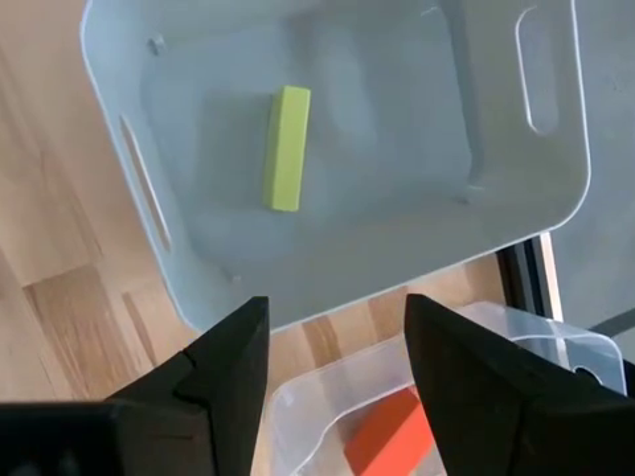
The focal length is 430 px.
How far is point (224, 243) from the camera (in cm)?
24.7
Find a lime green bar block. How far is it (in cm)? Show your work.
Position in the image: (289, 113)
Edges: (279, 210), (291, 87)
Size in pixels = sqrt((291 - 279)^2 + (210 - 87)^2) = 124 px
Actual size ≈ 6.2 cm
Depth = focal length * actual size / size in pixels = 430 * 6.2 / 124 = 21.5 cm
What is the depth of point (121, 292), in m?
0.240
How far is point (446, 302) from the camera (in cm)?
29.2
